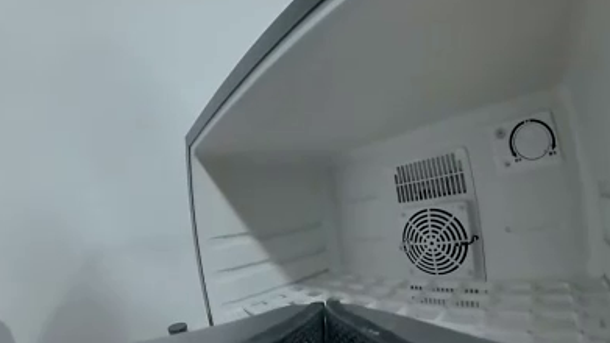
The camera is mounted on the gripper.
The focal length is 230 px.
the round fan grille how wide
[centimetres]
7.6 cm

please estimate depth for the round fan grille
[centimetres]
24.8 cm

